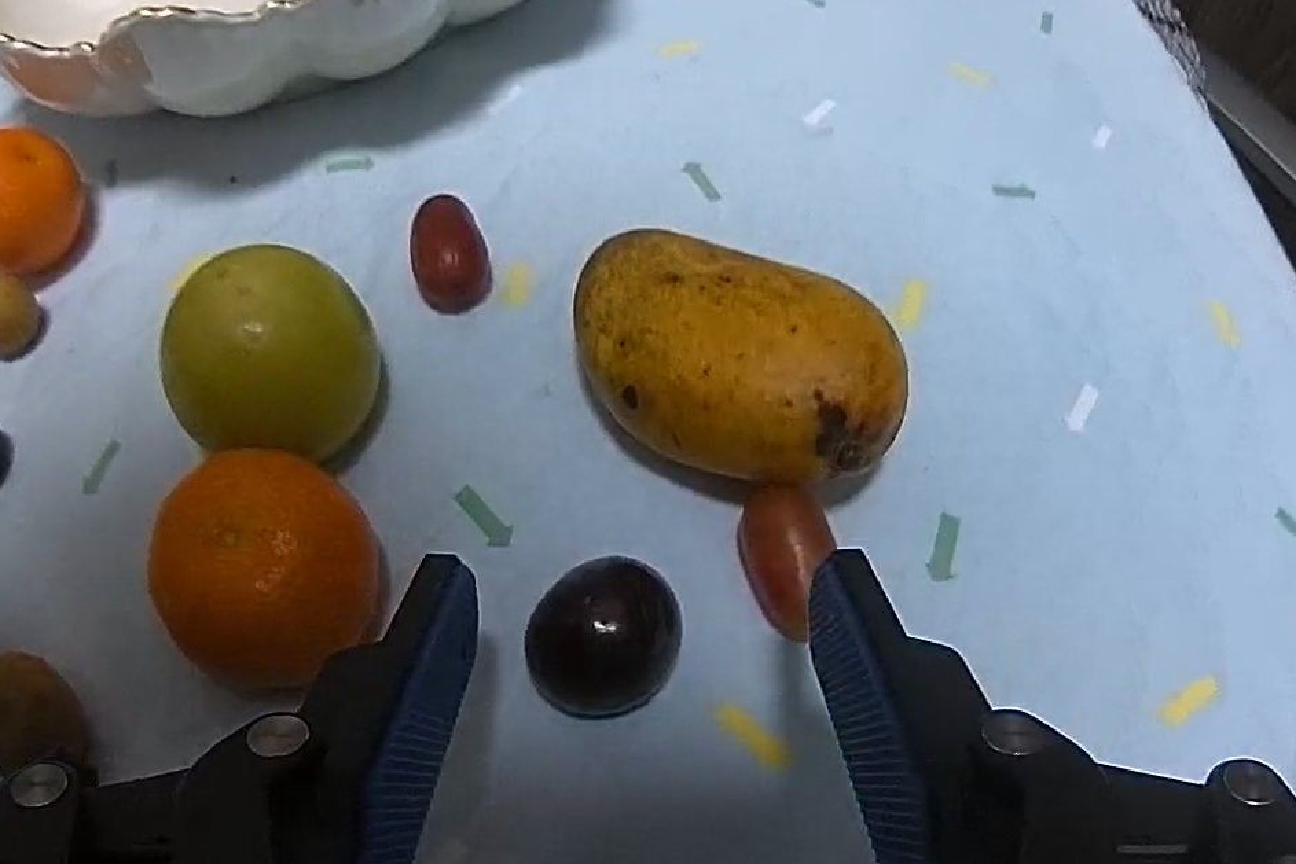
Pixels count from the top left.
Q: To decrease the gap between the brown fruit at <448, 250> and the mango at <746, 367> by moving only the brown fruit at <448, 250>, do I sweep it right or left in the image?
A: Right.
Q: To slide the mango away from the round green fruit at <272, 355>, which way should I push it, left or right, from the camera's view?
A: Right.
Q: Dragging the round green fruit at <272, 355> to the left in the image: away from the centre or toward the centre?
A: Away from the centre.
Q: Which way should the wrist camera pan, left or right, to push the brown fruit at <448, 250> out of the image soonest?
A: Right.
